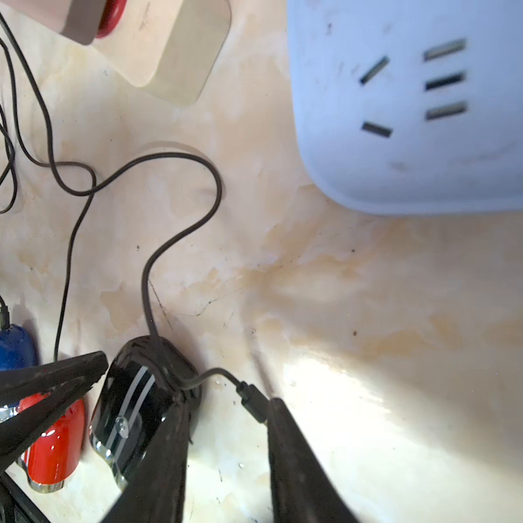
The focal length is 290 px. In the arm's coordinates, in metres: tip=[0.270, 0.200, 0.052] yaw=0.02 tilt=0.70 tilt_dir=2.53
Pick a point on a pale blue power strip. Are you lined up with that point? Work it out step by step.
Pale blue power strip: at (477, 135)
Going straight down, the gripper lands at: (283, 368)
Offset right in the image ≈ 0.059 m
Offset up in the image ≈ 0.077 m
Image right, in the arm's axes = (cos(yaw), sin(yaw)) = (cos(0.02), sin(0.02)) = (1.000, 0.020)
Image up, in the arm's axes = (-sin(yaw), cos(yaw)) = (-0.020, 1.000)
Move = offset right × image right + offset up × image up = 0.059 × (1.000, 0.020) + 0.077 × (-0.020, 1.000) = (0.057, 0.078) m
Target = tip + move = (0.270, 0.200) + (0.057, 0.078) = (0.327, 0.278) m
Length of the move = √(0.057² + 0.078²) = 0.097 m
Lined up (within 0.02 m)? 0.097 ≥ 0.02, so no
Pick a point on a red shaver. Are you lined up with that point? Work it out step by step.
Red shaver: at (55, 443)
Going straight down, the gripper lands at: (283, 368)
Offset right in the image ≈ -0.161 m
Offset up in the image ≈ -0.085 m
Image right, in the arm's axes = (cos(yaw), sin(yaw)) = (cos(0.02), sin(0.02)) = (1.000, 0.020)
Image up, in the arm's axes = (-sin(yaw), cos(yaw)) = (-0.020, 1.000)
Move = offset right × image right + offset up × image up = -0.161 × (1.000, 0.020) + (-0.085) × (-0.020, 1.000) = (-0.159, -0.088) m
Target = tip + move = (0.270, 0.200) + (-0.159, -0.088) = (0.111, 0.112) m
Length of the move = √((-0.159)² + (-0.088)²) = 0.182 m
Lined up (within 0.02 m)? 0.182 ≥ 0.02, so no
